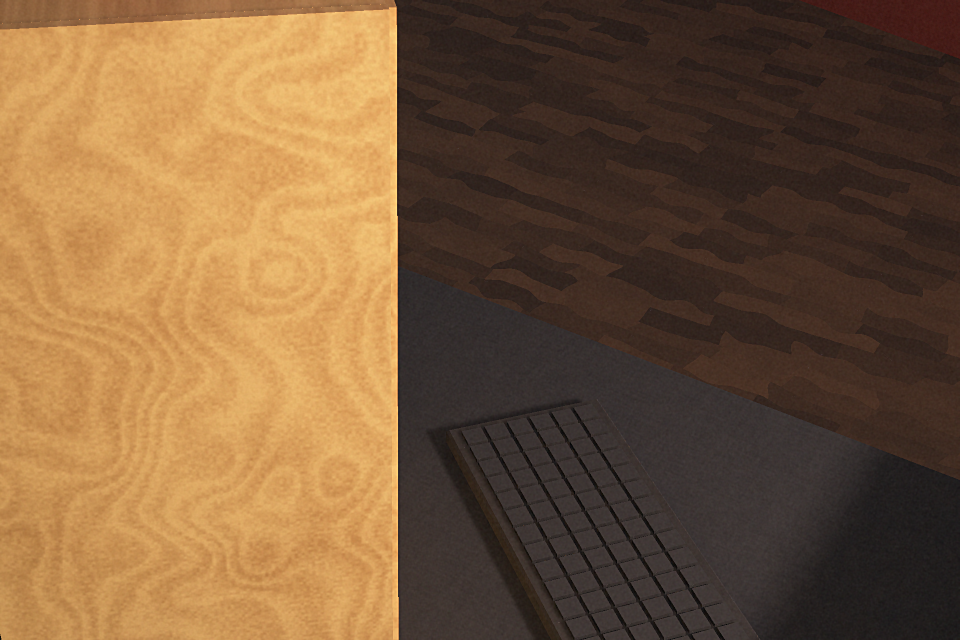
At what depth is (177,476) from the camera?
741mm

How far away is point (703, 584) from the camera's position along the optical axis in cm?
104.3

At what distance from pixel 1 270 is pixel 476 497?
0.54 meters

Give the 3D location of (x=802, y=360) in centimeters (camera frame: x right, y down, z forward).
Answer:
(61.8, 7.8, 286.2)

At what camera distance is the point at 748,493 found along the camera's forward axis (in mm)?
1142

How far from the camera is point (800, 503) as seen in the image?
1.14m

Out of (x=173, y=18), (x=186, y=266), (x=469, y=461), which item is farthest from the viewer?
(x=469, y=461)

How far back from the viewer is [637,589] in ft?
3.39

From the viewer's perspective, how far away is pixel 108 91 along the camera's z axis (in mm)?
616

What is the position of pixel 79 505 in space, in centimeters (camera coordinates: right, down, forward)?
(-19.8, 9.2, 74.0)

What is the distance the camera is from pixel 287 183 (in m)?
0.66

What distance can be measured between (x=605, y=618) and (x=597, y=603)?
0.57 inches

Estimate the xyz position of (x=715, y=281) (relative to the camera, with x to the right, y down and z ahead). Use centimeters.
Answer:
(48.5, -7.9, 307.4)

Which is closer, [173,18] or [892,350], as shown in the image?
[173,18]

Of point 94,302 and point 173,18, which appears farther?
point 94,302

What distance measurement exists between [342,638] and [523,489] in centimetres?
30.6

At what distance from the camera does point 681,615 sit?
39.95 inches

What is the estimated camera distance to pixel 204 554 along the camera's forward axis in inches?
30.51

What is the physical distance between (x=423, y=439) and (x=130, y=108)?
1.963 ft

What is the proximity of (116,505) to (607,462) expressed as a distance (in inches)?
19.22

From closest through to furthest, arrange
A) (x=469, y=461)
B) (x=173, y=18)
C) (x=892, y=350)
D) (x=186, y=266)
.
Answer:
(x=173, y=18) → (x=186, y=266) → (x=469, y=461) → (x=892, y=350)

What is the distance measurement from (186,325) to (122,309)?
1.19 inches

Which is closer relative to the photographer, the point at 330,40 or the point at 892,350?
the point at 330,40
